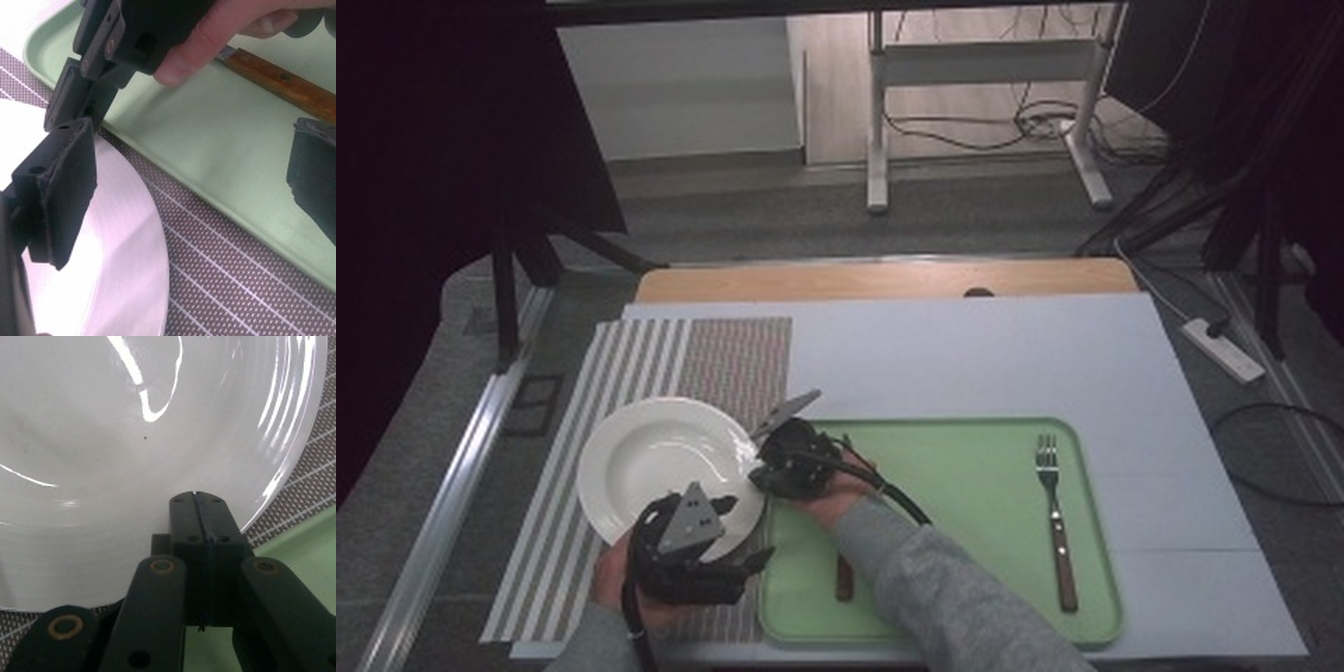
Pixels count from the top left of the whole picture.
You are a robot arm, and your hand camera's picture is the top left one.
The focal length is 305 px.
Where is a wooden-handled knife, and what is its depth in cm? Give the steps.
Position in the image: (304, 96)
Edge pixels: (296, 105), (308, 81)
Apparent span = √((308 - 296)² + (105 - 81)²) = 27 px
Physical span ≈ 1.6 cm
Distance = focal length · physical span / apparent span = 305 · 1.6 / 27 = 18.1 cm
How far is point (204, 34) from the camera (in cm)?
11.0
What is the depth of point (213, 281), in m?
0.142
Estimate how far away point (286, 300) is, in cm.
13.6
